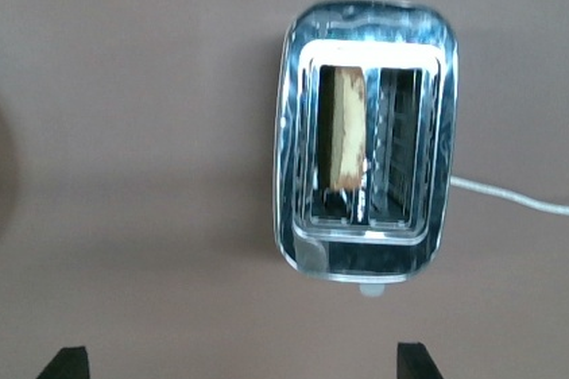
How far is the toast at (347, 128) from my fingertips? No need to be exact. Answer in a sentence.
The toast at (347, 128) sits 0.30 m from the gripper's fingertips.
